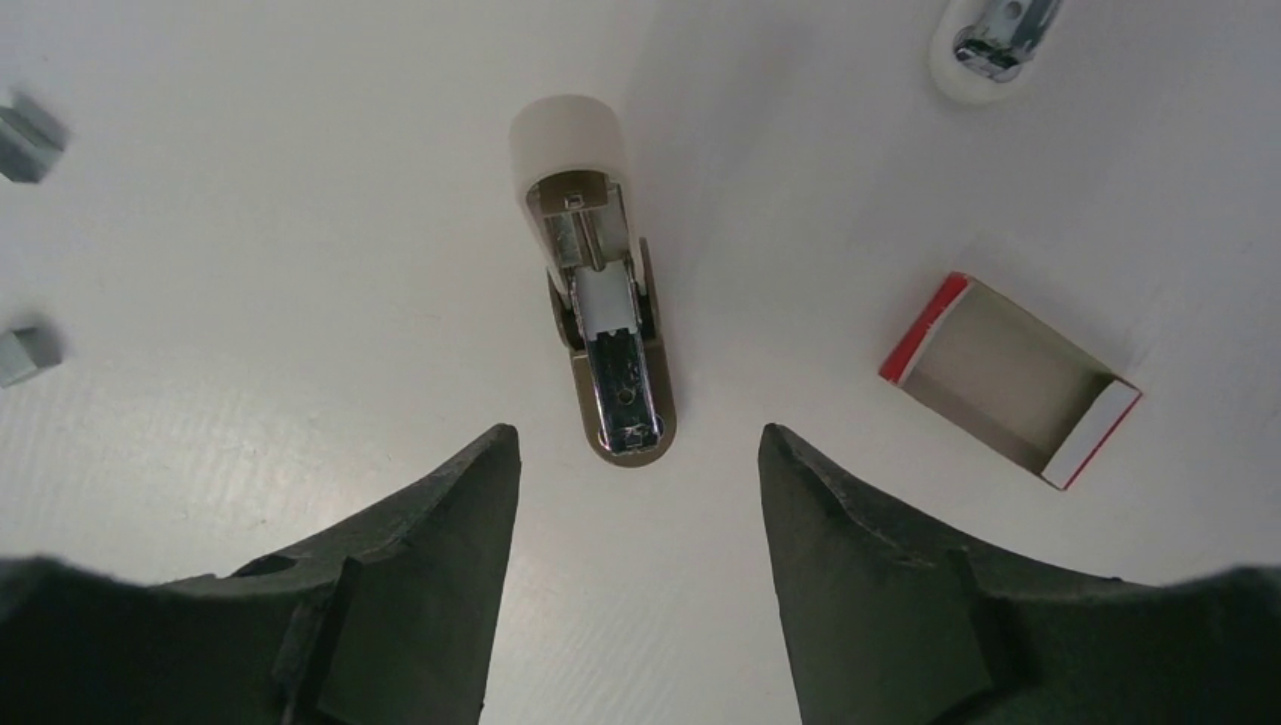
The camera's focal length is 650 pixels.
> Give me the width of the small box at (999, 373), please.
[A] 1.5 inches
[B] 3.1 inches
[A] 1.5 inches
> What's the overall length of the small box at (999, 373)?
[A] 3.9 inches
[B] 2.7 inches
[B] 2.7 inches
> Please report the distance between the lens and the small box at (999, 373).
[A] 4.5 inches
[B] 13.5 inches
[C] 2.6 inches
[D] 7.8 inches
[D] 7.8 inches
